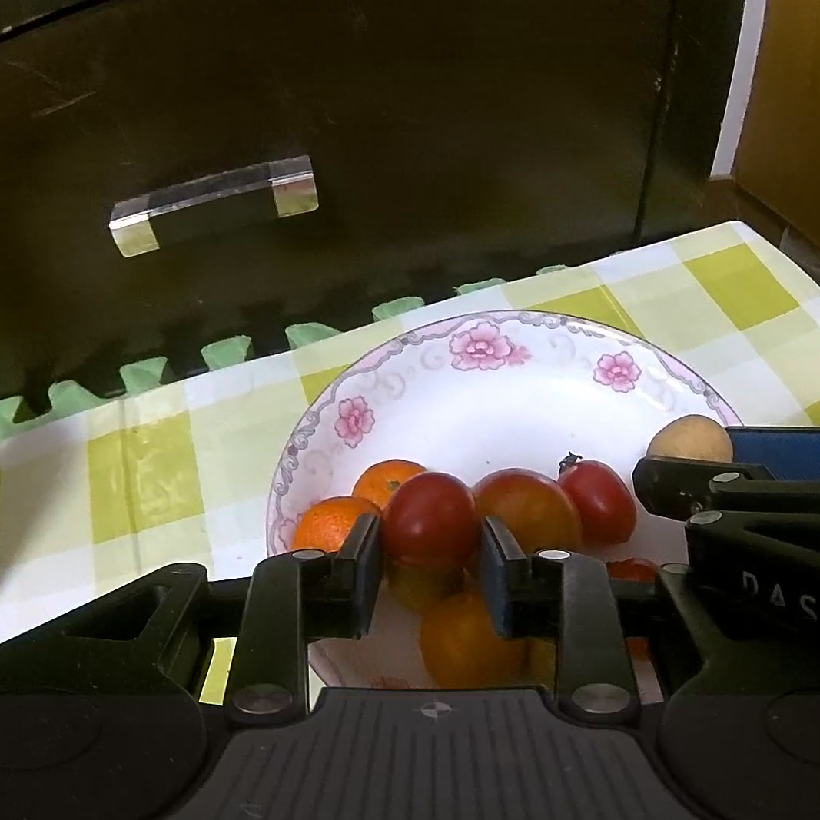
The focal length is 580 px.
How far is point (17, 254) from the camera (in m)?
0.212
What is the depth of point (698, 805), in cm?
4.1
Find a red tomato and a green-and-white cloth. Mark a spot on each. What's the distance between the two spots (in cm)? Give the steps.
Red tomato: at (605, 502), depth ~ 19.6 cm
Green-and-white cloth: at (58, 513), depth ~ 22.0 cm
Difference in the image plane ~ 23.5 cm
Depth difference = 22.0 - 19.6 = 2.4 cm
Total distance = sqrt(difference in the image plane**2 + depth difference**2) = sqrt(23.5**2 + 2.4**2) = 23.6 cm
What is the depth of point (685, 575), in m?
0.100
